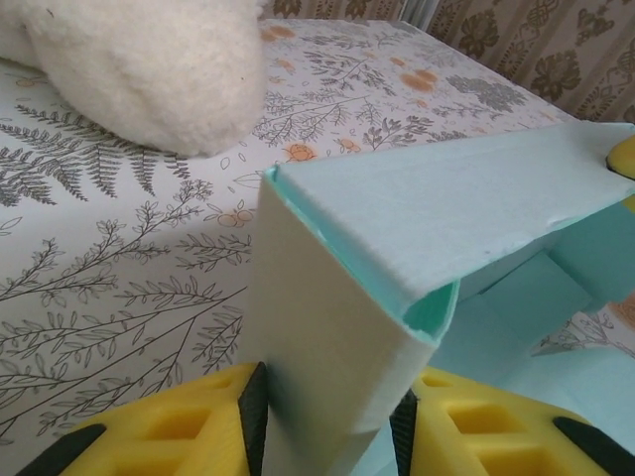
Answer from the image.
Operator: How far off is the box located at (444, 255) from whoever took this picture? Measure in inches. No need to be exact.
Robot: 2 inches
Operator: To get the box straight ahead of the gripper, up or down in its camera view?
Robot: up
